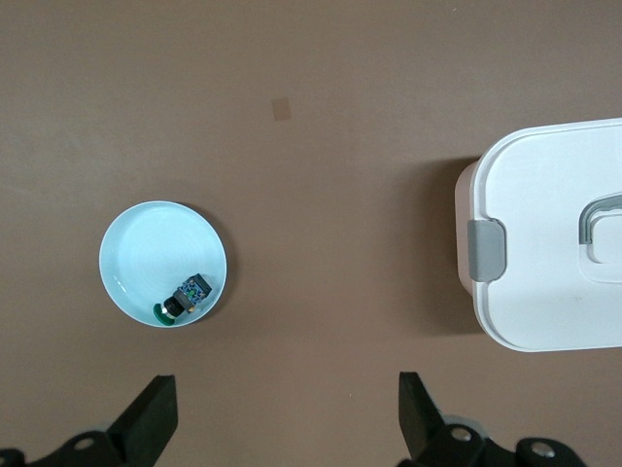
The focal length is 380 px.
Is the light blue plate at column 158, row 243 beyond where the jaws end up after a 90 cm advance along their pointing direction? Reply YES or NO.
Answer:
NO.
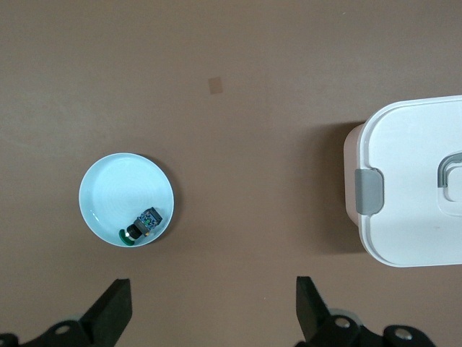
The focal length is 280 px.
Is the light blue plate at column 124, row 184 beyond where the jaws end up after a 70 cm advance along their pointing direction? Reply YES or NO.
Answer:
NO.
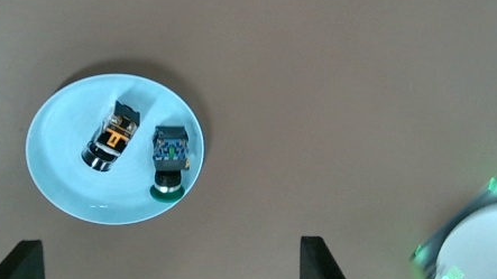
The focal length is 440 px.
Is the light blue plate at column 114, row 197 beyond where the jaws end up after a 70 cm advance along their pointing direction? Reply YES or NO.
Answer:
NO.
